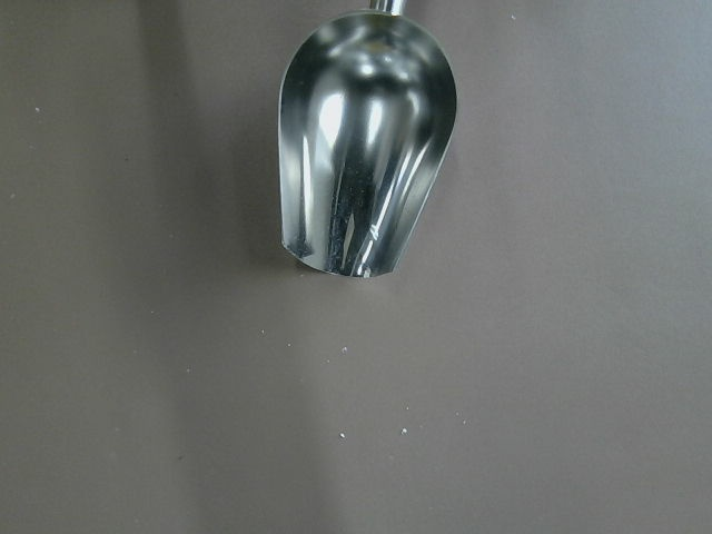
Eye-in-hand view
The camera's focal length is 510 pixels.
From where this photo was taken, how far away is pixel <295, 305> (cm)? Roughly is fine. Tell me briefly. 33 cm, roughly.
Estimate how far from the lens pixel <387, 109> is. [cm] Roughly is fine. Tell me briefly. I'd say 29 cm.
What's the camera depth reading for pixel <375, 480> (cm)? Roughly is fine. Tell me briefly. Around 33 cm.
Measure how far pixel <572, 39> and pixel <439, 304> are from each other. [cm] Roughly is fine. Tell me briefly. 18 cm or so.
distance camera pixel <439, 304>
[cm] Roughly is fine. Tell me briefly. About 32 cm from the camera.
